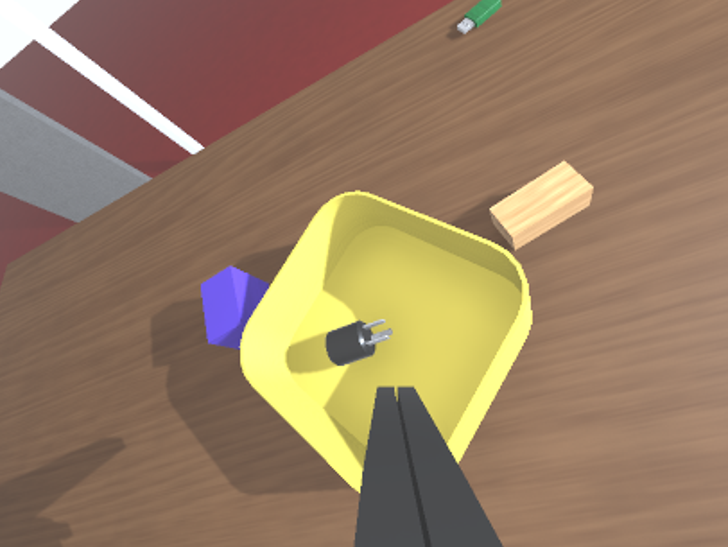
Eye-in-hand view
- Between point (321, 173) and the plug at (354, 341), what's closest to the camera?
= plug at (354, 341)
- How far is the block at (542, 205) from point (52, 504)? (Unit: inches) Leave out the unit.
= 21.8
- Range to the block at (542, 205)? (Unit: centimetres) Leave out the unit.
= 25.2
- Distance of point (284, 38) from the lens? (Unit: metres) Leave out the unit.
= 1.768
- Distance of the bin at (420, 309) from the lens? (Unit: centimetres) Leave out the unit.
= 28.9
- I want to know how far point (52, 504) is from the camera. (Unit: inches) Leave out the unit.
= 15.5
